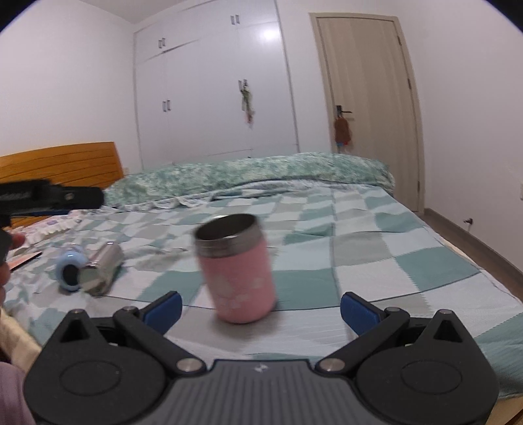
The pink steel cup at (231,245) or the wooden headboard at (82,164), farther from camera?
wooden headboard
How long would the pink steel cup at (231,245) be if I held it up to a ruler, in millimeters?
122
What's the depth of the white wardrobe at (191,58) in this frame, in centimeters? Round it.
190
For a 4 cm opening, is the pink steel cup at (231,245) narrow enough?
Nope.
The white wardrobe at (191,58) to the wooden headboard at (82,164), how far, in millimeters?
1473
